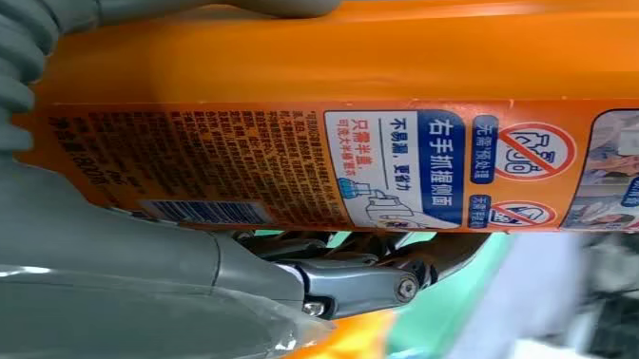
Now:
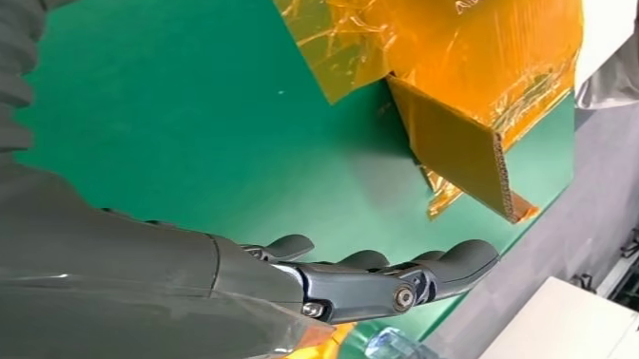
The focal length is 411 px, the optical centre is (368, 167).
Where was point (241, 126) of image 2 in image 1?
hidden
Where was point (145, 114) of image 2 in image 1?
hidden
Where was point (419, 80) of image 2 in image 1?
hidden
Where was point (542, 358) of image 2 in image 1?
out of view
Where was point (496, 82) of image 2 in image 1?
hidden
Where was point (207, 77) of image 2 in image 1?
hidden
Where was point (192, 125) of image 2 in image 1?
hidden
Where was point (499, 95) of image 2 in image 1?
hidden
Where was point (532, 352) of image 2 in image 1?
out of view
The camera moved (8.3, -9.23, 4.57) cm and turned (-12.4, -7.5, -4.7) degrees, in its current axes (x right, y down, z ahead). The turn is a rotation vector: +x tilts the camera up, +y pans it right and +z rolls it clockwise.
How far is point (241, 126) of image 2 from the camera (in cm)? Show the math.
Same point in image 1: hidden, so can't triangulate
Depth ≈ 28.8 cm
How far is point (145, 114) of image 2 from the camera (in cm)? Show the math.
Same point in image 1: hidden, so can't triangulate
Depth ≈ 24.1 cm
